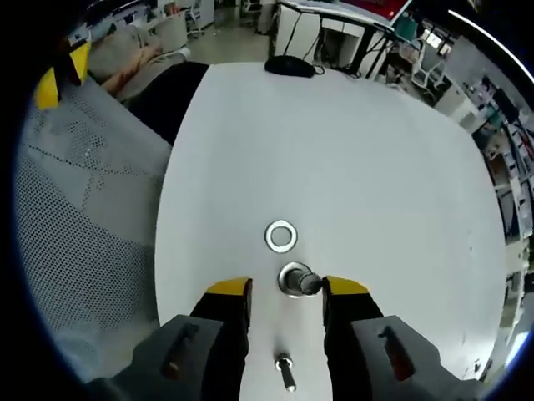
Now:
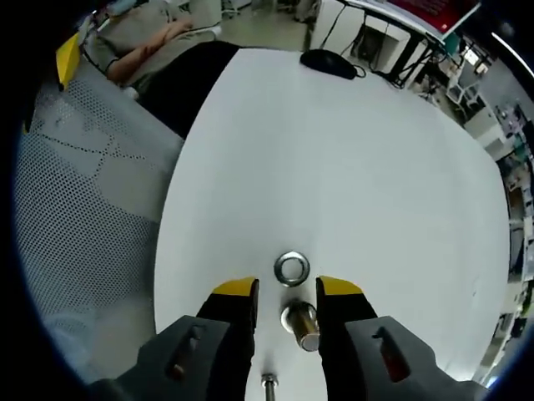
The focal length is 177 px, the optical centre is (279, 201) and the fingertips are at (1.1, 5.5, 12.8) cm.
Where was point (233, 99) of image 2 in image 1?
[210, 110]
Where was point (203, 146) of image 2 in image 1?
[188, 157]
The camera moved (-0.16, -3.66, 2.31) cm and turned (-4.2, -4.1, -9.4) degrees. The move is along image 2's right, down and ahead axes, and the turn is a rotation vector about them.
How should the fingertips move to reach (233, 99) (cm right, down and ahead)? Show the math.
Match in image 1: (210, 110)
Lens distortion: too large to triangulate
Depth by eye ≈ 22.6 cm
Right of the camera ≈ -6.8 cm
Down from the camera ≈ -15.0 cm
Offset = (right, down, depth) - fingertips = (-6.8, -15.0, 22.6) - (1.1, 5.5, 12.8) = (-7.9, -20.5, 9.8) cm
Would the fingertips close on that exact spot? no
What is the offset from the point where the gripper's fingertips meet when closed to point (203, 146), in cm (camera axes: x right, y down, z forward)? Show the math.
Match in image 1: (188, 157)
Lens distortion: too large to triangulate
Depth by eye ≈ 20.1 cm
Right of the camera ≈ -9.6 cm
Down from the camera ≈ -6.9 cm
Offset = (right, down, depth) - fingertips = (-9.6, -6.9, 20.1) - (1.1, 5.5, 12.8) = (-10.7, -12.4, 7.3) cm
Would the fingertips close on that exact spot? no
